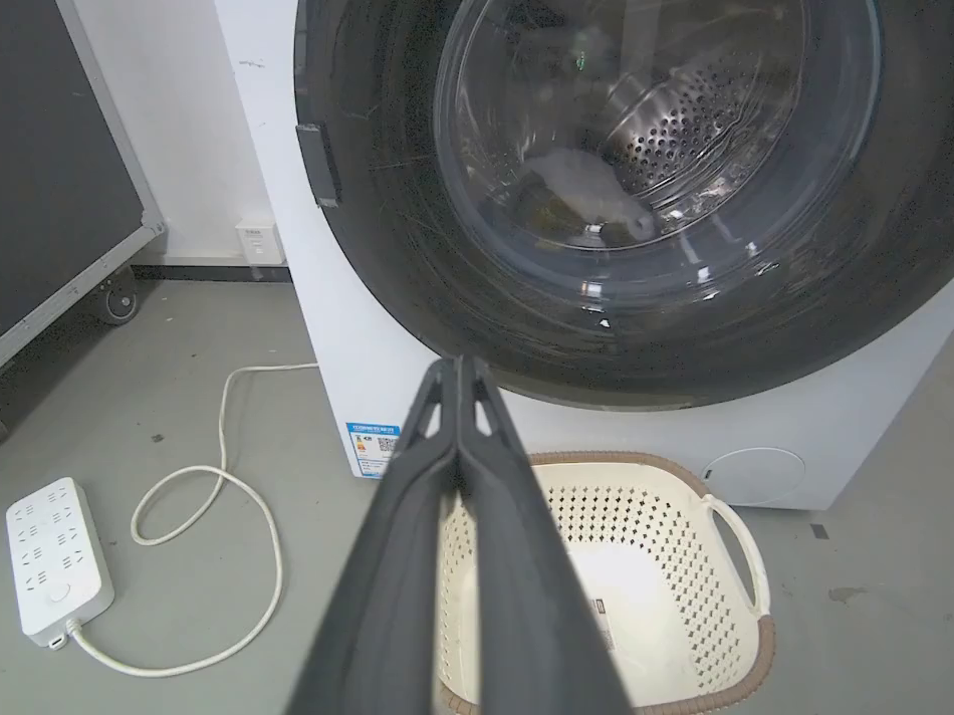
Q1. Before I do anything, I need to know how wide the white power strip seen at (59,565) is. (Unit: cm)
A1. 11.3cm

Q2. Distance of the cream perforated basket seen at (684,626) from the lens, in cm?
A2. Roughly 50.8cm from the viewpoint.

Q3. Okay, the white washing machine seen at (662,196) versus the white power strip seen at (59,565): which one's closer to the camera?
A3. The white washing machine.

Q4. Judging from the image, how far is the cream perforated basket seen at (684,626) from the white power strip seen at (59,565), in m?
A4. I get 0.752m.

